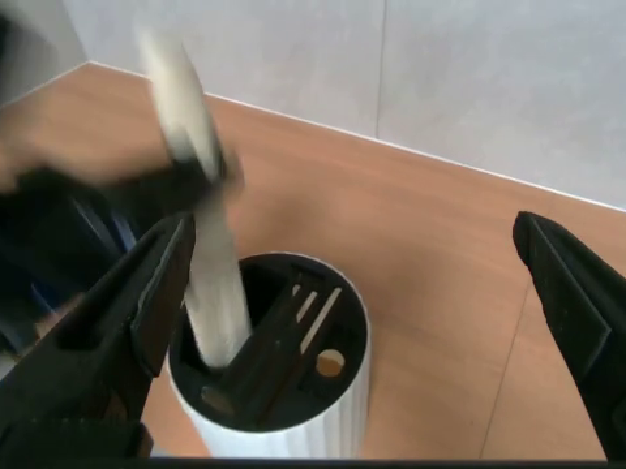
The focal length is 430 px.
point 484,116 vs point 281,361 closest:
Point 281,361
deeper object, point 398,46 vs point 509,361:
Point 398,46
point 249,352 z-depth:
30.5 cm
